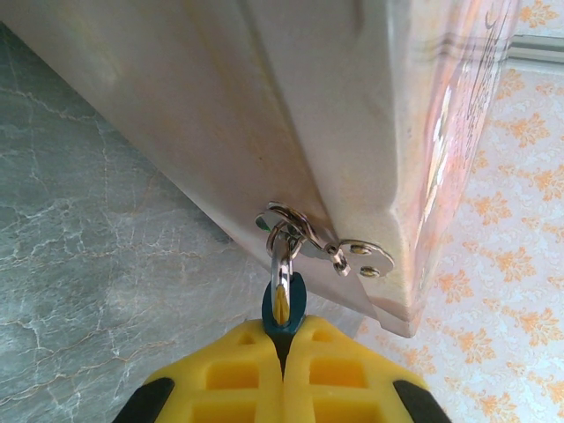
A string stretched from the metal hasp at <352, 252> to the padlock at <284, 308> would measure 2.2 centimeters.
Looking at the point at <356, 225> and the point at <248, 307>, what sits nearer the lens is the point at <356, 225>.
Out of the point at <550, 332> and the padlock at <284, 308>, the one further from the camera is the point at <550, 332>.
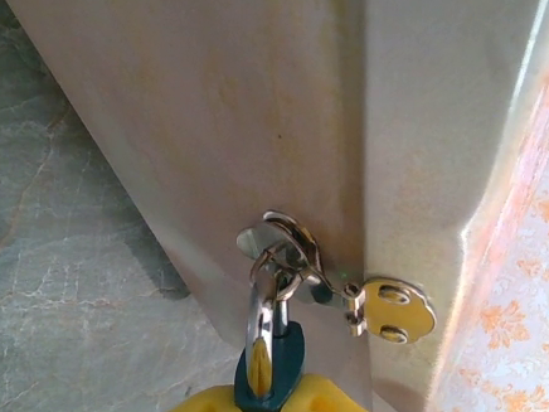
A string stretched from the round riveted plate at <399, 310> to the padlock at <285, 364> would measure 2.2 centimeters.
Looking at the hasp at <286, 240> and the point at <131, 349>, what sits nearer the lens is the hasp at <286, 240>.
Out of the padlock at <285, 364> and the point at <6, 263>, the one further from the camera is the point at <6, 263>.
